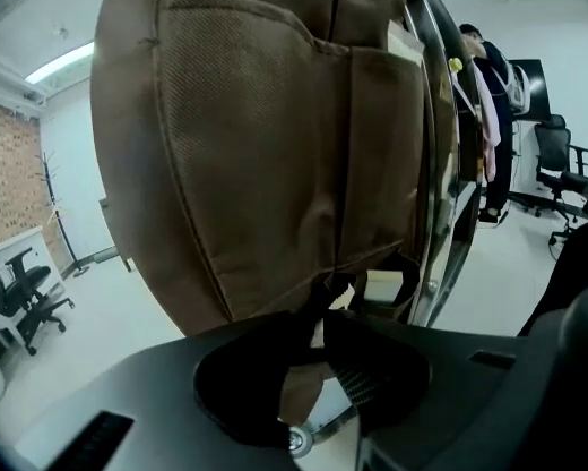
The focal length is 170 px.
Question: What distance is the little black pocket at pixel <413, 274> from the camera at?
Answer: 16.9 cm

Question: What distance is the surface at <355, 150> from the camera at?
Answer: 10.7 cm

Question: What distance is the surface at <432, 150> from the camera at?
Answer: 14.8 cm

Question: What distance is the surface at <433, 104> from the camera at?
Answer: 12.4 cm

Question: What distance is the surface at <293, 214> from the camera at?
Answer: 11.9 cm

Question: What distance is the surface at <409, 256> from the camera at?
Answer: 22.5 cm

